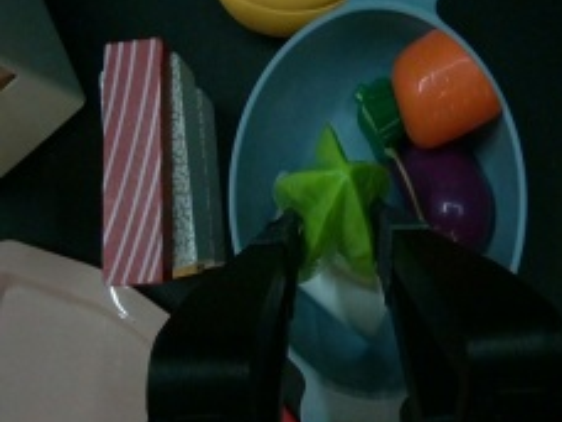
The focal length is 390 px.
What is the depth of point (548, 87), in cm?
21.4
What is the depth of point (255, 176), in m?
0.188
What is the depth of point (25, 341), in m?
0.237
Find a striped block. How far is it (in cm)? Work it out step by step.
Location: (136, 75)
Edge pixels: (105, 163), (169, 162)
Size in pixels = sqrt((169 - 105)**2 + (163 - 162)**2) = 64 px
Physical size ~ 2.8 cm
Depth = focal length * physical size / size in pixels = 390 * 2.8 / 64 = 17.1 cm
